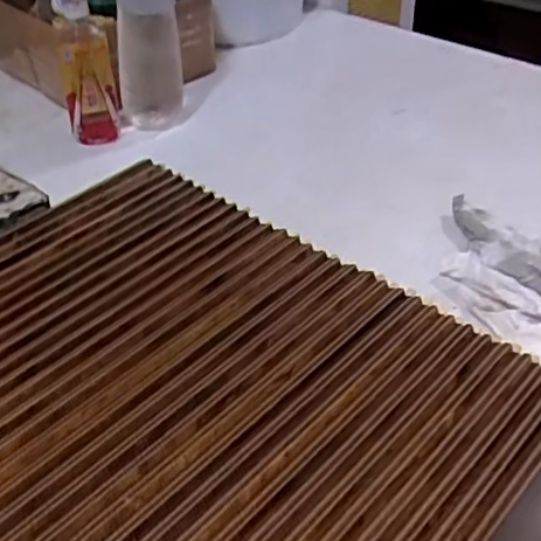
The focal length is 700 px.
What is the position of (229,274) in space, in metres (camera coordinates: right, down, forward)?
(-0.038, 0.003, 0.647)

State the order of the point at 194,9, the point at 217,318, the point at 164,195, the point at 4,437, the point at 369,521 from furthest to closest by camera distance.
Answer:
1. the point at 194,9
2. the point at 164,195
3. the point at 217,318
4. the point at 4,437
5. the point at 369,521

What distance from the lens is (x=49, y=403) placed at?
531 millimetres

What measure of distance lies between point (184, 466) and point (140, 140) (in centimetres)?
60.4

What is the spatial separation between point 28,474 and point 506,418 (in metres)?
0.350

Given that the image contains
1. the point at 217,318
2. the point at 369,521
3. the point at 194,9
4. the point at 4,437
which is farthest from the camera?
the point at 194,9

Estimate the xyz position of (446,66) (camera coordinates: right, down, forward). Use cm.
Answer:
(27.5, -31.9, 111.7)

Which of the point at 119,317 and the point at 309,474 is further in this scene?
the point at 119,317

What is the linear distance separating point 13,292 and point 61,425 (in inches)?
6.83

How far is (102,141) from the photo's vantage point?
954 mm

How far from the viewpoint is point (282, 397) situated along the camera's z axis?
21.11 inches

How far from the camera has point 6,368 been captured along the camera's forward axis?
0.560 meters

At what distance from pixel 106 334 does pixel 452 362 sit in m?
0.286

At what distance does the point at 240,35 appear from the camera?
1200 mm

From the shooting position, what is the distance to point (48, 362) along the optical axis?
56.5 centimetres

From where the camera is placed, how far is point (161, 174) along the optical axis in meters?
0.783

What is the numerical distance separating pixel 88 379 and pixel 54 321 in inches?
3.39

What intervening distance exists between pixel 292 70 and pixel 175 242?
0.522m

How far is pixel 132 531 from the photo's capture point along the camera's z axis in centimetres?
44.8

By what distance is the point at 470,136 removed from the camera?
100.8 cm

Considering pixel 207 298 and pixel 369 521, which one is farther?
pixel 207 298

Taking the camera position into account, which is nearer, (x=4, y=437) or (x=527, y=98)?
(x=4, y=437)

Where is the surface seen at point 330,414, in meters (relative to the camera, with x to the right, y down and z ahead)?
(0.044, 0.107, 0.520)
